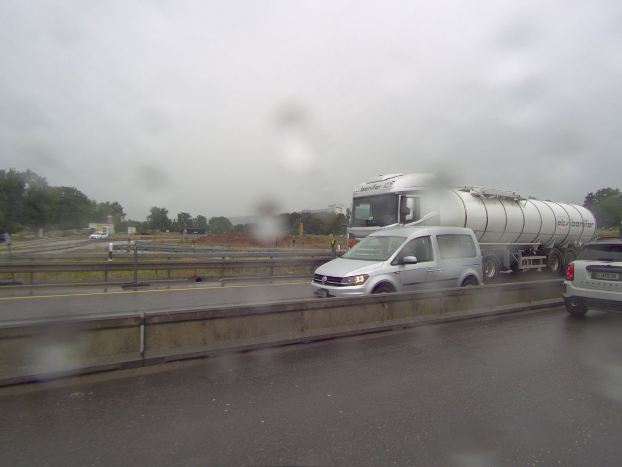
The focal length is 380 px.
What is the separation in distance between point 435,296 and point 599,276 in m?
2.79

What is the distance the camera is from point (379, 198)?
13471 millimetres

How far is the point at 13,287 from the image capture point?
1009 centimetres

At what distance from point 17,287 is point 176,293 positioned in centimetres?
450

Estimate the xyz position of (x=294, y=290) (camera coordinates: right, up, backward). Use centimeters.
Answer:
(-46, -151, -1061)

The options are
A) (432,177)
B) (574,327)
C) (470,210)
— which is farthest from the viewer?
(470,210)

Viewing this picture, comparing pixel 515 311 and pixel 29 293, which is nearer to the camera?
pixel 515 311

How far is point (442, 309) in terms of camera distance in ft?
23.9

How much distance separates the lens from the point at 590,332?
6.81 metres

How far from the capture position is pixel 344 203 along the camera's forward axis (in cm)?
1368

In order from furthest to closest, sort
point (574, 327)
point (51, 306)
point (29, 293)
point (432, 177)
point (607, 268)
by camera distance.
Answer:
point (432, 177) → point (51, 306) → point (29, 293) → point (574, 327) → point (607, 268)

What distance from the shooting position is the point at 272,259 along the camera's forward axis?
1506 centimetres

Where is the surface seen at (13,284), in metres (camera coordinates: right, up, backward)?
(-8.18, -1.35, -10.14)

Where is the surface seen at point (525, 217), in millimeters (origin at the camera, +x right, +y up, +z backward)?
(8852, 636, -16258)

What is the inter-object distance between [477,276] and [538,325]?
6.46 ft

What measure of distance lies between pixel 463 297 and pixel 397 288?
1.28 m

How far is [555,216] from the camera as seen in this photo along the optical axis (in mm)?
17625

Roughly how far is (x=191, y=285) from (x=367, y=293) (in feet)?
21.1

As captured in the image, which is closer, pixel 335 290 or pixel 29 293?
pixel 335 290

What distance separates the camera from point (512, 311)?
26.4 feet

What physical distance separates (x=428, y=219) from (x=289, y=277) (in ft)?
17.7

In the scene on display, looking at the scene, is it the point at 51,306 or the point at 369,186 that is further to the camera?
the point at 369,186

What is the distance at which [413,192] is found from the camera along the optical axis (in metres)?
12.6
